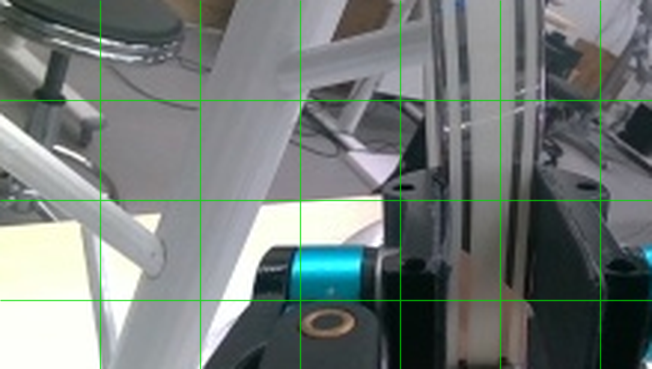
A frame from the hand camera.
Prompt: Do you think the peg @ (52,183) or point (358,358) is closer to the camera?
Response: Point (358,358).

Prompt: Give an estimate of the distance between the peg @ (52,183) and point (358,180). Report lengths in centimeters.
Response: About 202.6 cm.

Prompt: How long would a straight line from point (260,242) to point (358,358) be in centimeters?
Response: About 39.0 cm.

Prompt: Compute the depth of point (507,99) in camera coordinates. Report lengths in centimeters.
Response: About 10.7 cm.

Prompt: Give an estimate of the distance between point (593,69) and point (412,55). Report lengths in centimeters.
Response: About 410.0 cm.

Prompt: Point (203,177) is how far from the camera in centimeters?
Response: About 14.4 cm.

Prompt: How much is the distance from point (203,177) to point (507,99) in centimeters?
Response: About 6.8 cm.

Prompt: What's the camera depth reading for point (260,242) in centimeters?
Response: About 45.4 cm.

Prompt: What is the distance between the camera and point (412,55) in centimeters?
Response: About 11.1 cm.

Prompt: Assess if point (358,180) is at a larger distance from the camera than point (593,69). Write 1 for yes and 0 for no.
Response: 0

